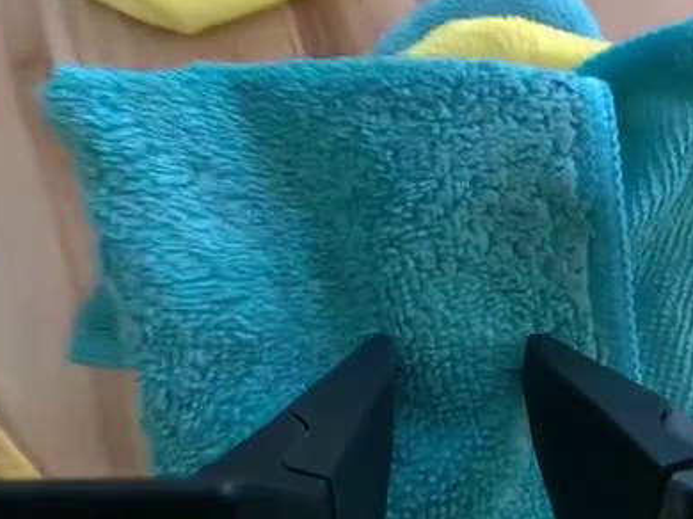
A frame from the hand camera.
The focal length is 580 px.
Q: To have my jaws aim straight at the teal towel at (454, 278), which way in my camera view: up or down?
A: Up, in the image.
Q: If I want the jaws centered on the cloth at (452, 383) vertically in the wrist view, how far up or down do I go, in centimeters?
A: That's 0.3 centimetres down, gripper frame.
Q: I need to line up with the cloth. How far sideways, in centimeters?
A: I'd say 0.3 centimetres left.
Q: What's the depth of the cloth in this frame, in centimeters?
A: Looks like 10.7 centimetres.
